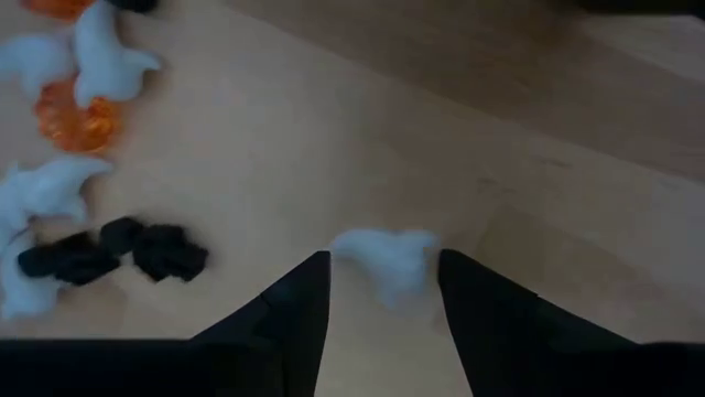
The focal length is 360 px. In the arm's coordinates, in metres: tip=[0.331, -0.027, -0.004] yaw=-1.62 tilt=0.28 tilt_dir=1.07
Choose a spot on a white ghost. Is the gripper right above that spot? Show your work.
White ghost: at (114, 65)
Where the gripper would land: (389, 258)
Gap right in the image ≈ -0.083 m
Gap up in the image ≈ 0.057 m
Image right, in the arm's axes = (cos(yaw), sin(yaw)) = (cos(-1.62), sin(-1.62)) = (-0.049, -0.999)
Image up, in the arm's axes = (-sin(yaw), cos(yaw)) = (0.999, -0.049)
Move = gap right * image right + gap up * image up = -0.083 * (-0.049, -0.999) + 0.057 * (0.999, -0.049) = (0.061, 0.080) m
Goal = tip + move = (0.331, -0.027) + (0.061, 0.080) = (0.392, 0.053) m
Length of the move = sqrt(0.061^2 + 0.080^2) = 0.101 m
Lined up (within 0.02 m)? 0.101 >= 0.02, so no
